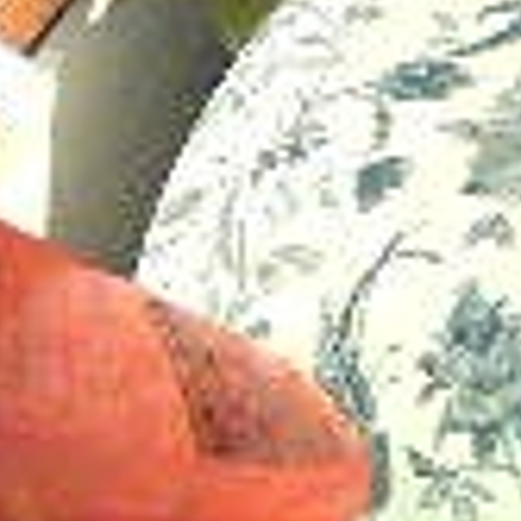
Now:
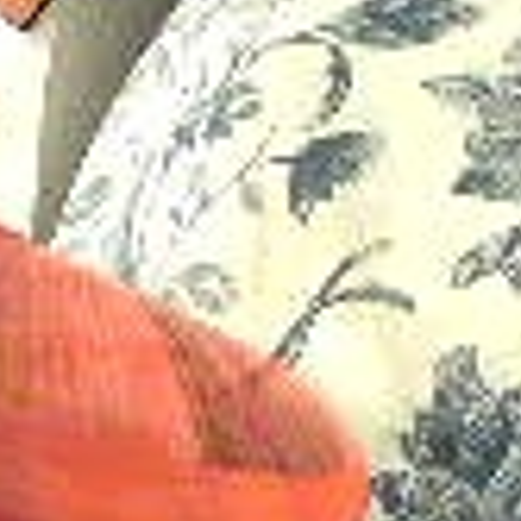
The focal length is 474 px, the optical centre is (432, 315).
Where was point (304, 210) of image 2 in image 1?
[367, 205]
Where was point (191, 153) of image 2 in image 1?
[275, 171]
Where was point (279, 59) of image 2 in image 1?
[337, 106]
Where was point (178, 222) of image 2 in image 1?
[272, 217]
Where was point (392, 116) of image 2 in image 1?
[420, 146]
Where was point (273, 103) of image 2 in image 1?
[336, 137]
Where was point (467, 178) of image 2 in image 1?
[469, 185]
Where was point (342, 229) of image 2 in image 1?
[393, 216]
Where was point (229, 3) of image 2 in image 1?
[291, 60]
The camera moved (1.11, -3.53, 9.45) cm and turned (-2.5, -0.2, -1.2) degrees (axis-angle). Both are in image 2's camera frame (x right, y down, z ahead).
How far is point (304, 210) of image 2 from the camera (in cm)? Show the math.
Match in image 1: (367, 205)
Lens distortion: small
With the camera's turn undone = (367, 205) rotated by (2.5, 0.2, 1.2) degrees = (371, 182)
Disparity in x = 371 - 304 = 67 px
Pixels from centre = 371 - 432 = -61 px
Depth = (focal length * move right - pixels from centre * move ahead) / disparity = (474 * 1.11 - (-61) * 9.45) / 67 = (526.14 - (-576.45)) / 67 = 1102.59 / 67 = 16.5 cm
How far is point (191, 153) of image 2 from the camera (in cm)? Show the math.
Match in image 1: (275, 171)
Lens distortion: too large to triangulate
Depth by eye ~ 19.7 cm
